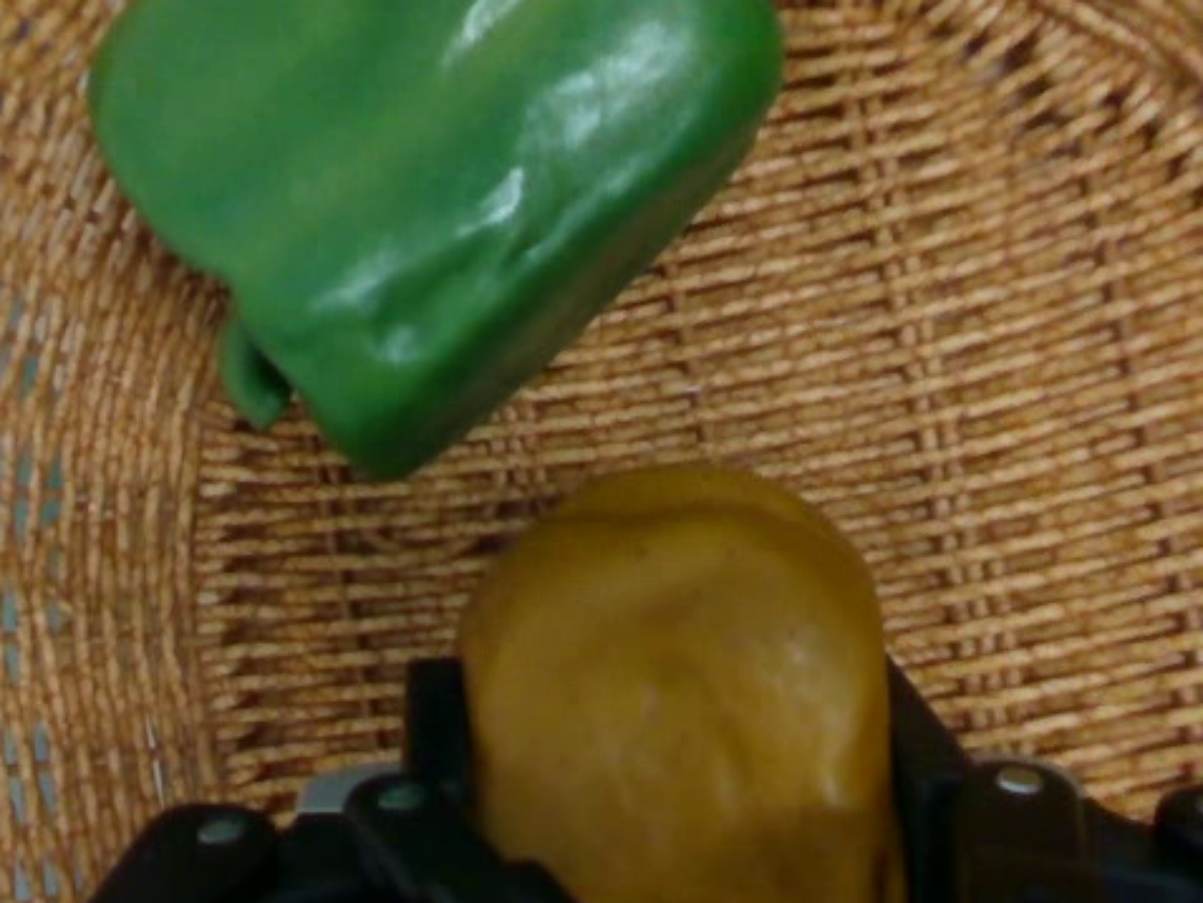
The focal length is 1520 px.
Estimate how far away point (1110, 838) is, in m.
0.146
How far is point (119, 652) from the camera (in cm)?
24.7
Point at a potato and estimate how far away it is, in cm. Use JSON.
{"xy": [689, 717], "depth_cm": 16.0}
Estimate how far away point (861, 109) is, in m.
0.223
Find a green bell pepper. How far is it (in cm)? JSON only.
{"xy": [424, 162], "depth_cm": 18.0}
